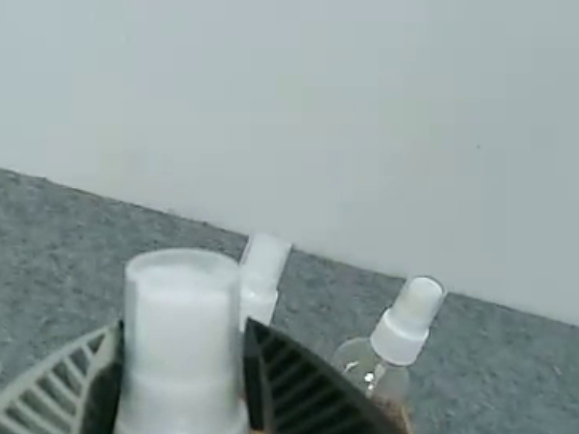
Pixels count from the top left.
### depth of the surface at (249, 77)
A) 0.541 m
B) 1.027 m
A) 0.541 m

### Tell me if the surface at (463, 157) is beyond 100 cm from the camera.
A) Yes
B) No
B) No

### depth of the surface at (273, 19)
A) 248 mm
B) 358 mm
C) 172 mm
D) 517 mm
D) 517 mm

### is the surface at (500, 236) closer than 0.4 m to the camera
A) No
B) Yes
A) No

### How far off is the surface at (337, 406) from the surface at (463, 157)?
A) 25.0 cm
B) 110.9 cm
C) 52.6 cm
C) 52.6 cm

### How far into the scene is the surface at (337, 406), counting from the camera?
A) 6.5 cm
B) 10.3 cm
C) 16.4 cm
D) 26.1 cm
B) 10.3 cm

